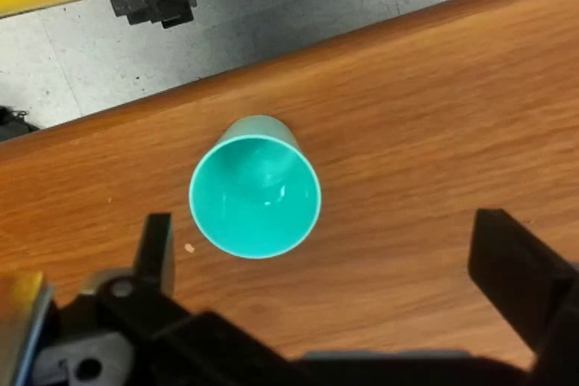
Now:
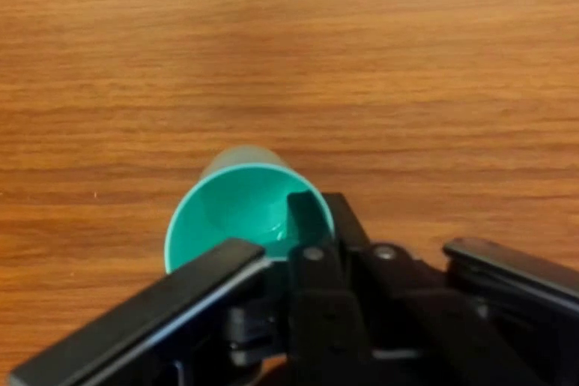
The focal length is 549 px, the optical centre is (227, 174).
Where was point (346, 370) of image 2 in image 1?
on the gripper
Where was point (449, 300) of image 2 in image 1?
on the gripper
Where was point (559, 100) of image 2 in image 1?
out of view
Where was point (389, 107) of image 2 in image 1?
out of view
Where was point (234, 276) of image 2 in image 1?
on the gripper
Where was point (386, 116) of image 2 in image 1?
out of view
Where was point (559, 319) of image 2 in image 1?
on the gripper
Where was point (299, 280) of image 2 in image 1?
on the gripper
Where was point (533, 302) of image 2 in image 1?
on the gripper
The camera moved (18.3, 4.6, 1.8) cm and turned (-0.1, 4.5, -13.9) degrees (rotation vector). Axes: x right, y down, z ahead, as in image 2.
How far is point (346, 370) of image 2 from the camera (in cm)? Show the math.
Match in image 1: it moves with the camera, so can't triangulate
Depth ≈ 8.2 cm
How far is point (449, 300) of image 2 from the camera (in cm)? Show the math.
Match in image 1: it moves with the camera, so can't triangulate
Depth ≈ 10.1 cm
